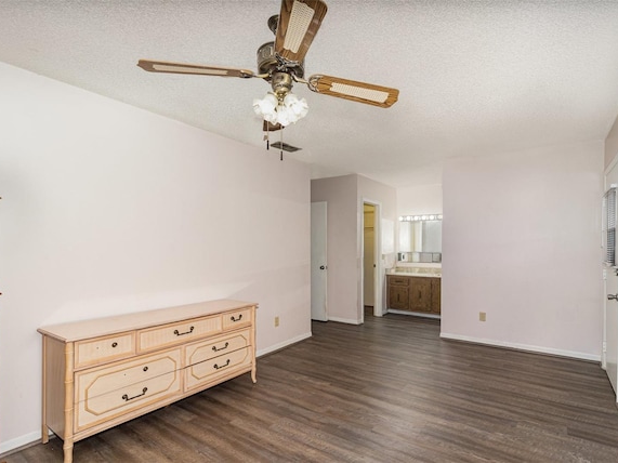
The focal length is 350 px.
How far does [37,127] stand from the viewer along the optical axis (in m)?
2.46

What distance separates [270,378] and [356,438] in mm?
1286

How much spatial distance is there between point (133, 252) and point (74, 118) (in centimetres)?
108

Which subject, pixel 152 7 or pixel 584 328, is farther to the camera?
pixel 584 328

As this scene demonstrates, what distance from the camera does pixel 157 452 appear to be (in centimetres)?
228

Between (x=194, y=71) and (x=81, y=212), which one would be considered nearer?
(x=194, y=71)

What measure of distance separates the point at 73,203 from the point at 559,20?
3.20m

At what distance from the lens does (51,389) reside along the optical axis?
235 centimetres

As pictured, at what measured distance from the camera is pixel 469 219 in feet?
15.0

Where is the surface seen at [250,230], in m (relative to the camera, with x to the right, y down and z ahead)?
(-0.66, -0.01, 4.06)

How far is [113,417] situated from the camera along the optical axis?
93.2 inches

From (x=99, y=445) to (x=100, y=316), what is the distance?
2.85ft

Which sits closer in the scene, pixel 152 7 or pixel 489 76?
pixel 152 7

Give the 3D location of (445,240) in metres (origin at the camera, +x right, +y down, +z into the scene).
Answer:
(1.85, 0.12, 4.74)

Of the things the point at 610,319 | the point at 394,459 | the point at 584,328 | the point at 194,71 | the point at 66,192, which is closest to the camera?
the point at 194,71

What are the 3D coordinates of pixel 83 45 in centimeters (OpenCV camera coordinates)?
(-130, -107, 210)

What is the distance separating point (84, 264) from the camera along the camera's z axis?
2681 mm

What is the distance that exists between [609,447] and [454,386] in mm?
1147

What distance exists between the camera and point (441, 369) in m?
3.60

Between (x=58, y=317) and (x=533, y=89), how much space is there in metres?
3.73

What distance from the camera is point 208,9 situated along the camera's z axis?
1744 mm

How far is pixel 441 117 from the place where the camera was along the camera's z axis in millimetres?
3106

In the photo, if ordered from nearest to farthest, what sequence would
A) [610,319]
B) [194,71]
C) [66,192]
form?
[194,71], [66,192], [610,319]
